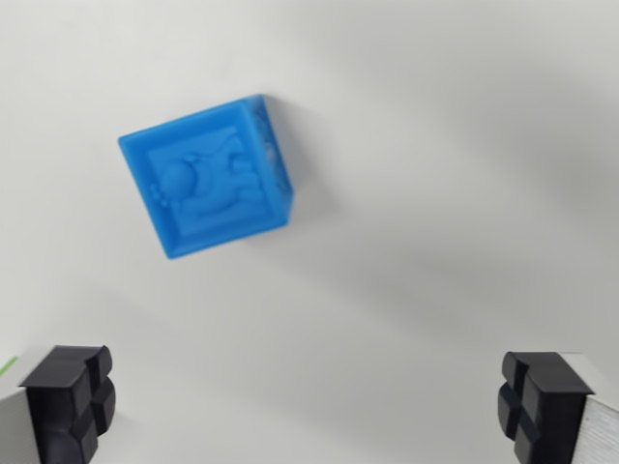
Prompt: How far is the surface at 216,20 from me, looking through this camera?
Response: About 23 cm from the camera.

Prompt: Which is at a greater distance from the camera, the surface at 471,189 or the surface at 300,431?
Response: The surface at 300,431, by depth.

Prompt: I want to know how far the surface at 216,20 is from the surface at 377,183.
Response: approx 11 cm

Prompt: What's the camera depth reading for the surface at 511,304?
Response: The depth is 27 cm.

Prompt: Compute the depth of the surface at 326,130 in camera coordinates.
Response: I'd say 24 cm.

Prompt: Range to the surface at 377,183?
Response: Maybe 25 cm.

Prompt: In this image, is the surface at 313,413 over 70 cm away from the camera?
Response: No

